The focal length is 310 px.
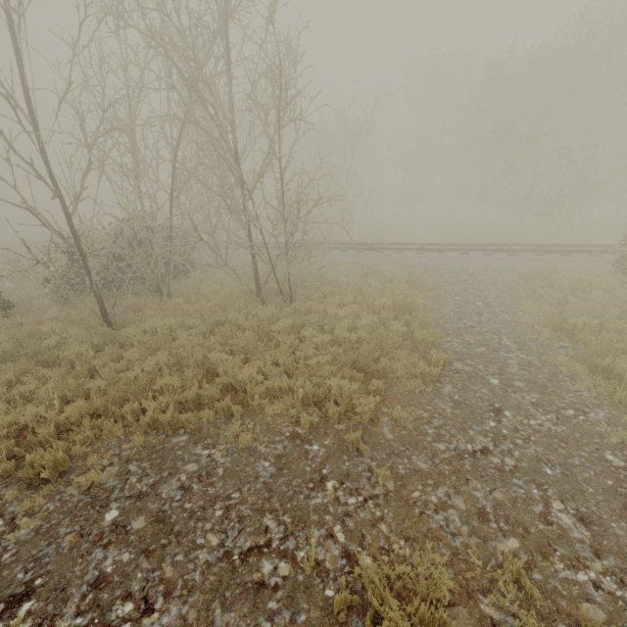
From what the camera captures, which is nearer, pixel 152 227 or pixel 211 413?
pixel 211 413

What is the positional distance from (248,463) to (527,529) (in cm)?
379

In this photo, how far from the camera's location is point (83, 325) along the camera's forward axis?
9.95 m

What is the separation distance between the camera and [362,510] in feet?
13.5

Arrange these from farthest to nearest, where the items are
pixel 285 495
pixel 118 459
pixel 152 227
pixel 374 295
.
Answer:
pixel 374 295
pixel 152 227
pixel 118 459
pixel 285 495

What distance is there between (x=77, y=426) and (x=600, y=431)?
924 cm

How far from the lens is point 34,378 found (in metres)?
7.30

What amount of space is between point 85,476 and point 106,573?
180 cm

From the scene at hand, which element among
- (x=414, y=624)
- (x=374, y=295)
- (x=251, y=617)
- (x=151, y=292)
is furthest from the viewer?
(x=151, y=292)

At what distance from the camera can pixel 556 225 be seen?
22.9 m

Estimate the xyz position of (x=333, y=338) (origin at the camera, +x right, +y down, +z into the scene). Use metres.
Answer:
(0.54, 0.67, 8.40)

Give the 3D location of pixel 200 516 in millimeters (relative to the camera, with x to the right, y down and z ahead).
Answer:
(-1497, 2690, 4148)

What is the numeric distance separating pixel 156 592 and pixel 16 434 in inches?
182

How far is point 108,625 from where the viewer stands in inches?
123

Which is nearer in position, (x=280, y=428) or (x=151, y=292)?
(x=280, y=428)

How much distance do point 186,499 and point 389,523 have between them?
2.77m

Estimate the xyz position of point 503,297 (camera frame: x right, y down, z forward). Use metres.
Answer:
(6.84, -0.58, 11.31)

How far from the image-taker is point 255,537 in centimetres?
386

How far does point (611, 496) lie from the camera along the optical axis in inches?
162

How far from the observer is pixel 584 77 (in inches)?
717

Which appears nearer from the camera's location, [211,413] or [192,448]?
[192,448]

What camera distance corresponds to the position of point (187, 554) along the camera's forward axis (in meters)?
3.72
